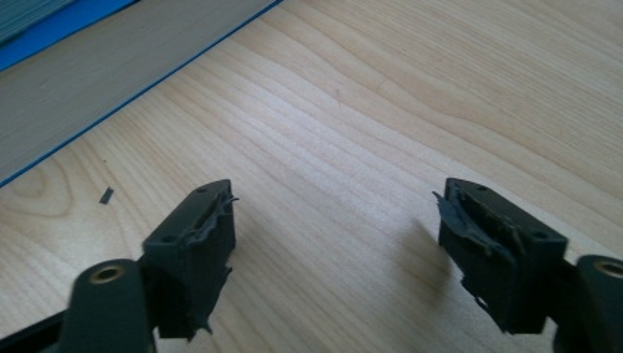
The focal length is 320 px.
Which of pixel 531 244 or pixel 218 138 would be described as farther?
pixel 218 138

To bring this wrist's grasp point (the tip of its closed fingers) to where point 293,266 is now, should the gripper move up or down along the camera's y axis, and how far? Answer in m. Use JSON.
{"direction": "down", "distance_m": 0.020}

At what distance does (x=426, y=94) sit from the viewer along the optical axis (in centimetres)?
13.7

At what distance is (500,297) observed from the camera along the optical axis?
0.068 metres

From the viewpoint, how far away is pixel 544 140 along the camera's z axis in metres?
0.128

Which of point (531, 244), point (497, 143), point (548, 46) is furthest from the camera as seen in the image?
point (548, 46)

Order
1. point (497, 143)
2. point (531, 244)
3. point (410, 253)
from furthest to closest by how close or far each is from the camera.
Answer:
point (497, 143) > point (410, 253) > point (531, 244)

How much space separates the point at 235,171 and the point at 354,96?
0.059 meters

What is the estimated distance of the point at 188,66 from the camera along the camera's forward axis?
140 millimetres

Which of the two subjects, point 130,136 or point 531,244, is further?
point 130,136

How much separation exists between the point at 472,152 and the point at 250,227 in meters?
0.089

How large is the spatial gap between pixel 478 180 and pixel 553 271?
0.061 m

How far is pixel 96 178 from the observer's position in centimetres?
11.4

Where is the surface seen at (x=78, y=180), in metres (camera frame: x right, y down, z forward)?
(-0.083, 0.001, 0.113)

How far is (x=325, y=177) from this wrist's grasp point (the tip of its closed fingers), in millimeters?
10

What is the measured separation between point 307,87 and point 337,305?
0.288 feet

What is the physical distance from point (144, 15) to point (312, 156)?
0.079 metres

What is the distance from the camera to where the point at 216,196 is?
0.267ft

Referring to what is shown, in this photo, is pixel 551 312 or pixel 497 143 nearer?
pixel 551 312

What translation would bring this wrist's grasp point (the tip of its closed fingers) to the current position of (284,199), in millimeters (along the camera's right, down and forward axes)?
(-18, -1, 0)

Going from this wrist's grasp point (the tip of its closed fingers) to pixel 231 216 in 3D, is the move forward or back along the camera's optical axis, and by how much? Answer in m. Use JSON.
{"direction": "back", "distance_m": 0.025}

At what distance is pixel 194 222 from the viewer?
0.068 m

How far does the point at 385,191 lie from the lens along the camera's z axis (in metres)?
0.115

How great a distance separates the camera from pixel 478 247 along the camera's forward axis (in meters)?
0.073

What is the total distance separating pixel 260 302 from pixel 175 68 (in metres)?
0.104

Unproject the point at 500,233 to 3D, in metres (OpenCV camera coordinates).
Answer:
(0.042, 0.012, 0.070)

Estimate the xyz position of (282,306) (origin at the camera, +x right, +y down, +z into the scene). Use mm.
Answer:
(-8, 39, 96)
